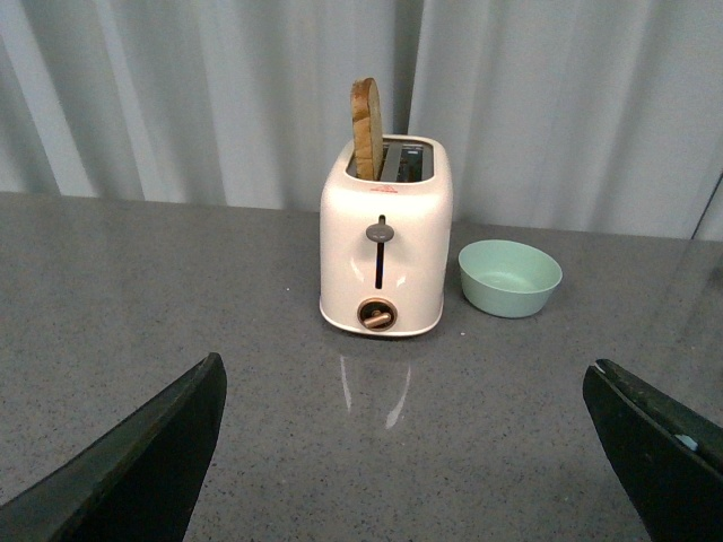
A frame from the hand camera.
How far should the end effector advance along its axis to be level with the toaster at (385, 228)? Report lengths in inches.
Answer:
10.8 inches
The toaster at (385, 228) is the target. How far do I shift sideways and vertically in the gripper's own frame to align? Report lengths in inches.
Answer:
right by 0.5 inches and down by 3.4 inches
